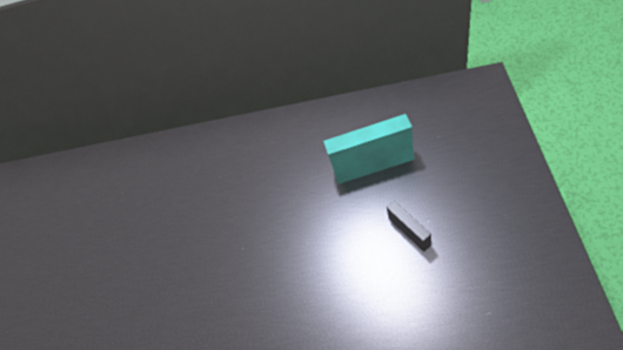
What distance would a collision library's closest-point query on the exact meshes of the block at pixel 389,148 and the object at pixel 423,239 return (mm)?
About 103 millimetres
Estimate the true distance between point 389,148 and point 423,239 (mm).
About 193 millimetres
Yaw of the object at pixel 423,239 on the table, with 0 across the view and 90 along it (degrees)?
About 53 deg
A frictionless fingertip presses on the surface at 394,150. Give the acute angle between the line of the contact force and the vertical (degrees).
About 90 deg
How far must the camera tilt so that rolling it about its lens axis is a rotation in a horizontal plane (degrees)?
About 35 deg
